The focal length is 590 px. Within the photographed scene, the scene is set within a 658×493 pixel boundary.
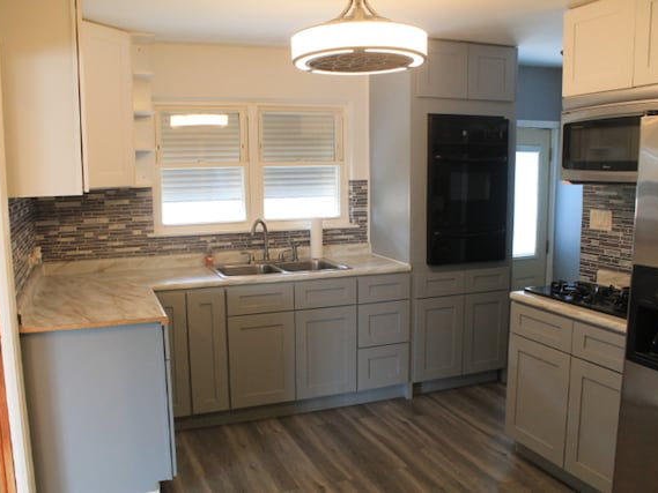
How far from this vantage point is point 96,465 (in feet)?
8.35

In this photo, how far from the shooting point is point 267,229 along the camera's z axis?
4061 mm

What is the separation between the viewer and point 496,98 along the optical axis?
3864 mm

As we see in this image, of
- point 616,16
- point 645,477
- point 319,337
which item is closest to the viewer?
point 645,477

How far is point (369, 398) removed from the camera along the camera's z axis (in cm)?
387

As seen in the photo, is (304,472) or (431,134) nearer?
(304,472)

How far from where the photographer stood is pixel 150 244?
12.4 feet

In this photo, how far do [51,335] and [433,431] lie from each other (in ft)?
6.98

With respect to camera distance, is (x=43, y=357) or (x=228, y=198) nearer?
(x=43, y=357)

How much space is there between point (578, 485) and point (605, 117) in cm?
171

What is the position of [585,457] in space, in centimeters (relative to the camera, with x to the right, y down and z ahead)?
(113, 93, 262)

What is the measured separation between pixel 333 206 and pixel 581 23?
6.58 ft

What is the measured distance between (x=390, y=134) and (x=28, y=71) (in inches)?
88.1

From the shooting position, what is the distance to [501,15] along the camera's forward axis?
10.3 feet

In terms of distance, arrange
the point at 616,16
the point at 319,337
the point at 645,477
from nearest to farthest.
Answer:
1. the point at 645,477
2. the point at 616,16
3. the point at 319,337

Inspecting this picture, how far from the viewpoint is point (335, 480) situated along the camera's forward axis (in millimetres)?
2885

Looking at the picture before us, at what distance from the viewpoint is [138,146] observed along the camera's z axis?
3.58 meters

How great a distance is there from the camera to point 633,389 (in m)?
2.26

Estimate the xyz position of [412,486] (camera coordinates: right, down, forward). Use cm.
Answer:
(40, 115, 283)

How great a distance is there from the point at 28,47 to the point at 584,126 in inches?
98.5

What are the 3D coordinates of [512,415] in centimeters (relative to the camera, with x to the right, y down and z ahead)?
(95, 87, 306)

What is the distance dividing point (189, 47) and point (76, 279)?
1.60 meters
